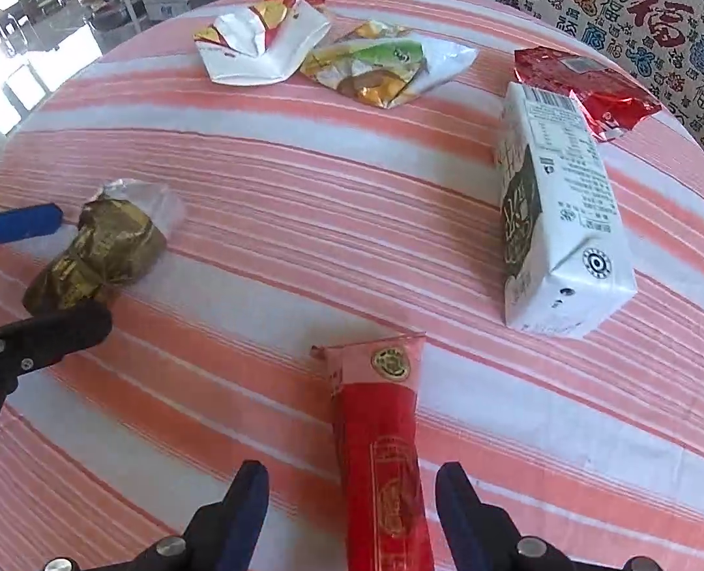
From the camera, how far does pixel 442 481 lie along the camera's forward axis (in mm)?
105

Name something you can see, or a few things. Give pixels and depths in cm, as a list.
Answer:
- white-and-green milk carton (560, 226): 13.3 cm
- crumpled red foil wrapper (585, 82): 19.8 cm
- torn white-and-red wrapper (259, 43): 23.5 cm
- round table (293, 187): 20.4 cm
- long red snack packet (390, 524): 10.0 cm
- green-and-yellow snack bag (390, 65): 20.5 cm

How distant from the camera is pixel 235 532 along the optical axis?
0.077m

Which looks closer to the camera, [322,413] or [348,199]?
[322,413]

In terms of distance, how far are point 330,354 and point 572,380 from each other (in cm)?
10.4

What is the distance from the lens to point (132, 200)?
6.68 inches

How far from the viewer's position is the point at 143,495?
13.2 centimetres

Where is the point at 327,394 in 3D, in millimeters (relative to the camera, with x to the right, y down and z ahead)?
(-10, 42, 151)

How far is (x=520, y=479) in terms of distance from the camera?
13.3 centimetres

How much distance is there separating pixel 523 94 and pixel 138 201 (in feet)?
0.632

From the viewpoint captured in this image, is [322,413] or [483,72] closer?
[322,413]

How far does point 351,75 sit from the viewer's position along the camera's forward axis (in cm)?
21.5

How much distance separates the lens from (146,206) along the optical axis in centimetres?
17.2

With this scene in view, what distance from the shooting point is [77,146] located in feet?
0.814

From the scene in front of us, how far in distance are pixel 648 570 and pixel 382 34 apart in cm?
25.9

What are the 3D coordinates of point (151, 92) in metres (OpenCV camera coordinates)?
(-0.158, -0.165, 0.271)

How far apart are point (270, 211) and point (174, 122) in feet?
0.401

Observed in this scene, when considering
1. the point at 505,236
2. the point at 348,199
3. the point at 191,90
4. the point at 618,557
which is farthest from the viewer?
the point at 191,90
